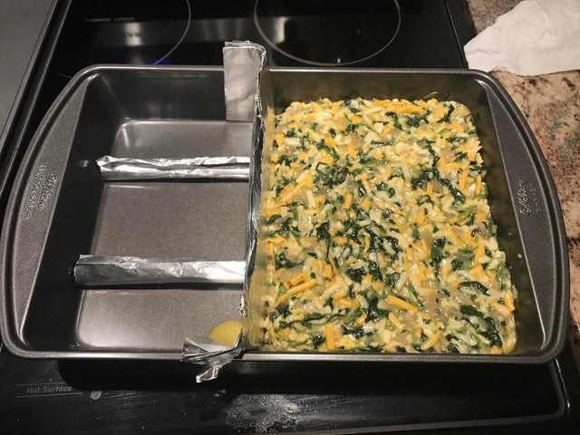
How long is the foil tab seen at (155,270), in centimeters? Tell me briefly. -> Roughly 12.5 cm.
Give me the depth of the foil tab seen at (155,270). Report lengths in centimeters. Tell me briefly. -> Roughly 51.6 cm.
